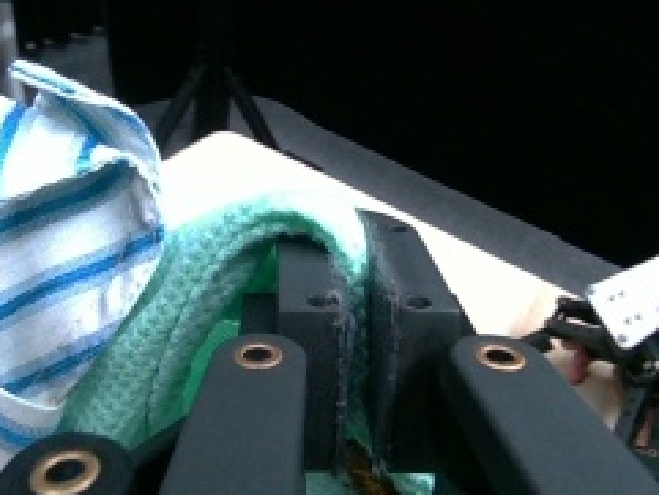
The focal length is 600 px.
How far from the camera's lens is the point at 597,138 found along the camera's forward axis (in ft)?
4.135

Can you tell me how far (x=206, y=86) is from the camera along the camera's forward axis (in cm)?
171.4

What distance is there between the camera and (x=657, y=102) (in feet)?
3.806

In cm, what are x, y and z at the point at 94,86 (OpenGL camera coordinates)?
(-85.7, 58.7, -208.3)

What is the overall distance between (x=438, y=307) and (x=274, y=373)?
2.5 cm

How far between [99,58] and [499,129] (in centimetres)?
162.1

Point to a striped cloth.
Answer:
(39, 293)

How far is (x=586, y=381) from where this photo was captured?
0.529 meters

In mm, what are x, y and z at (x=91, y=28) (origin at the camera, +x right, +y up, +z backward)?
(-993, 911, -2373)

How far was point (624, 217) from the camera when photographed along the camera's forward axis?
1315mm

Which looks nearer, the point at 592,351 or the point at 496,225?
the point at 592,351

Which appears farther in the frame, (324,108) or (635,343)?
(324,108)

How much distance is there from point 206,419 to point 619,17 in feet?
4.179

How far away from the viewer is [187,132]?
1.883 m

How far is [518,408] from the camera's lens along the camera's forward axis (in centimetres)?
6.4

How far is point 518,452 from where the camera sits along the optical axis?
0.058 meters

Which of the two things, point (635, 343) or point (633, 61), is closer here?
point (635, 343)
